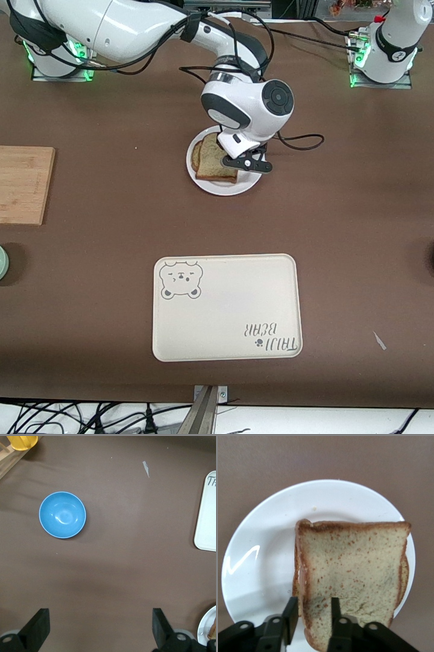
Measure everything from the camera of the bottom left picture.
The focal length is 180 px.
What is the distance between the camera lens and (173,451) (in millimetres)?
554

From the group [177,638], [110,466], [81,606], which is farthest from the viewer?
[81,606]

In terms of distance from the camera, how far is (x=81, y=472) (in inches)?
21.56

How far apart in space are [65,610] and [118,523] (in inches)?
13.49

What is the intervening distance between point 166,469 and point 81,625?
0.59 m

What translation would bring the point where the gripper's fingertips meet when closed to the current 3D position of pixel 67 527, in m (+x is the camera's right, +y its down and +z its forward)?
(-0.120, -0.115, 0.385)

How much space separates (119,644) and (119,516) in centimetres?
44.7

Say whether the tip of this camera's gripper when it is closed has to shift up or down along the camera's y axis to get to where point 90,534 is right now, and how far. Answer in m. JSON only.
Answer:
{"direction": "up", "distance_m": 0.095}

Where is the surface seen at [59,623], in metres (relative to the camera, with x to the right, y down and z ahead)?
(-0.166, 0.272, 0.591)

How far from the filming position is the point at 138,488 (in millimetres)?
560

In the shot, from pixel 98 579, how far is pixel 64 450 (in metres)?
0.42

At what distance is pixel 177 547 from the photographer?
1.920ft

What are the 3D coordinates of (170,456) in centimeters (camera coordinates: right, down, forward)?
(20.2, -28.2, 55.5)

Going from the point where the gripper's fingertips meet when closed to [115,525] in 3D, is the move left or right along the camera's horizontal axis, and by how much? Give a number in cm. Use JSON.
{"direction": "right", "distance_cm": 2.9}

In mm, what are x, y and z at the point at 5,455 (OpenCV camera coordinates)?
(-278, -242, 481)

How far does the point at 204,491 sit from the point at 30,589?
0.66 metres

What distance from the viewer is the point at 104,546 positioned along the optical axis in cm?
57.3

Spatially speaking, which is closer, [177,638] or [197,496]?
[177,638]

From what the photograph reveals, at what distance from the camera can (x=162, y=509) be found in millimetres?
570

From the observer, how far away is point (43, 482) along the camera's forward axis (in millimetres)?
545

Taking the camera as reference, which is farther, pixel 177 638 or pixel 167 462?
pixel 167 462

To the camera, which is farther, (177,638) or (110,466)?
(110,466)

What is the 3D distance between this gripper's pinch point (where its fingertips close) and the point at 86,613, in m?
0.47

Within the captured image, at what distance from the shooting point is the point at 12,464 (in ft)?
1.72

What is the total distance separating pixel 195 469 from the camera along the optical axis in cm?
56.3

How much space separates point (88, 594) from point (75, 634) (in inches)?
5.85

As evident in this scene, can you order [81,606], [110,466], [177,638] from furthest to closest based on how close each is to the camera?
[81,606] → [110,466] → [177,638]
